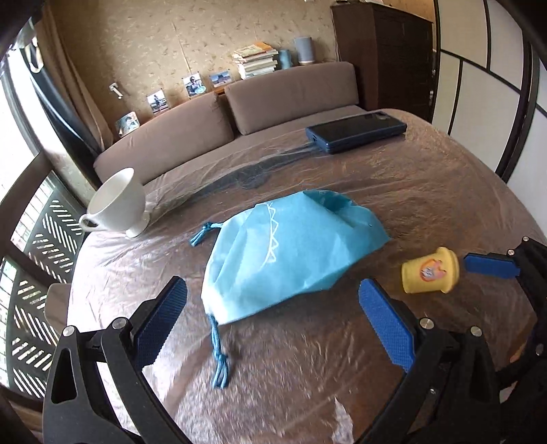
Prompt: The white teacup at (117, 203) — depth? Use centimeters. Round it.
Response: Roughly 19cm from the viewpoint.

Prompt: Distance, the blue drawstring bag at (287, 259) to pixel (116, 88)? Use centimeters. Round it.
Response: 162cm or so.

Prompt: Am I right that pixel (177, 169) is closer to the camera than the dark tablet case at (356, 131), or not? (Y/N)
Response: N

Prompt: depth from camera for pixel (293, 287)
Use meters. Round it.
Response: Depth: 0.12m.

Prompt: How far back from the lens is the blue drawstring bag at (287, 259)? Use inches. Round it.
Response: The blue drawstring bag at (287, 259) sits about 5in away.

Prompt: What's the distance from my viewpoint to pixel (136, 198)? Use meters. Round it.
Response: About 0.22m from the camera.

